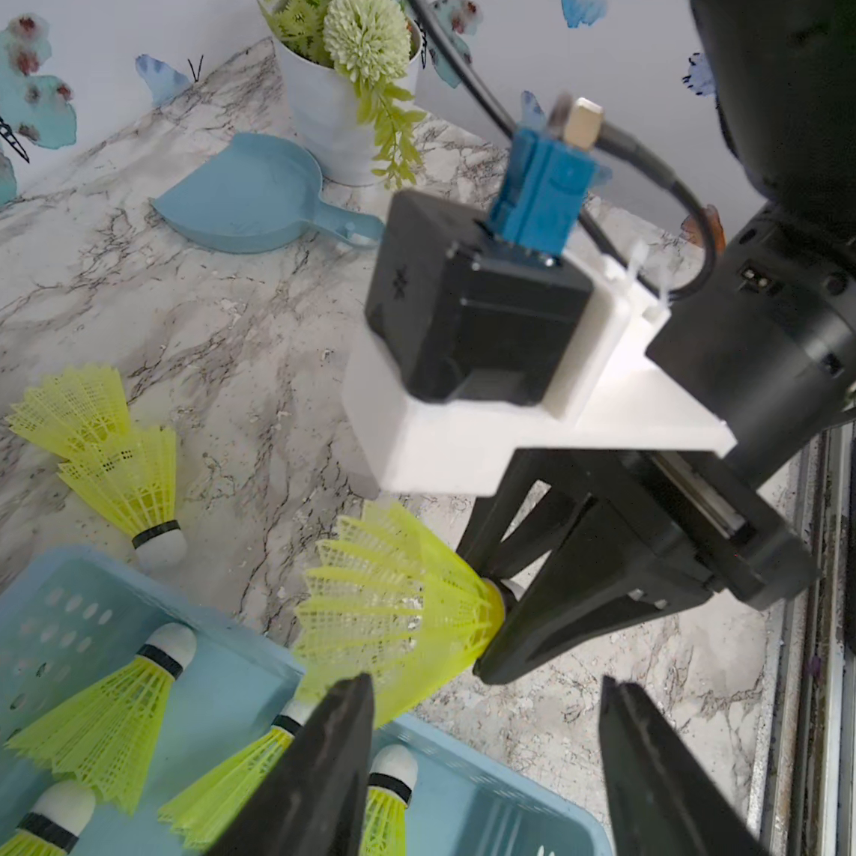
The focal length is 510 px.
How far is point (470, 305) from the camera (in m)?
0.084
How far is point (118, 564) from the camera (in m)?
0.242
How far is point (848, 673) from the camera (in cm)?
36.6
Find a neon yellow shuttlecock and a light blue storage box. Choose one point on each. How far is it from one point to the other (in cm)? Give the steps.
Neon yellow shuttlecock: at (72, 411), depth ≈ 31.1 cm
Light blue storage box: at (77, 614), depth ≈ 25.2 cm
Difference across the image ≈ 10.8 cm
Depth difference = 31.1 - 25.2 = 5.9 cm
Total distance = sqrt(difference across the image^2 + depth difference^2) = sqrt(10.8^2 + 5.9^2) = 12.3 cm
